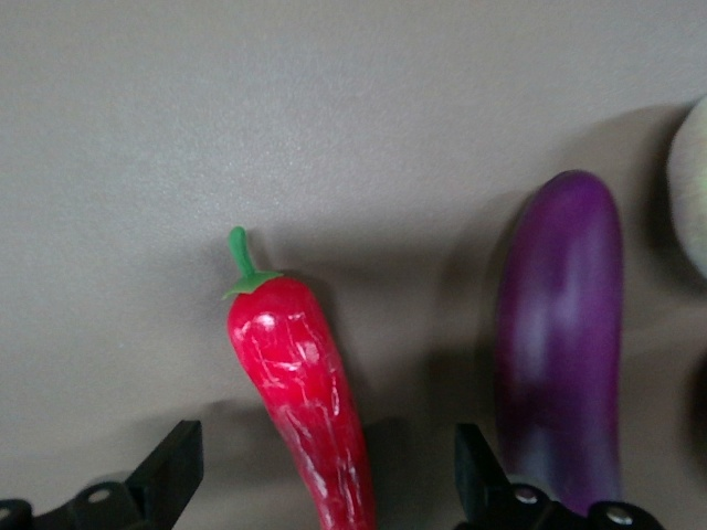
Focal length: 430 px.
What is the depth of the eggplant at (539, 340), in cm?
13.4
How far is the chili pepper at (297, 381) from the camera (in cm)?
14.2
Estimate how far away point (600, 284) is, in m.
0.130
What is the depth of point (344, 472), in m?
0.147
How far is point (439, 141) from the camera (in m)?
0.152
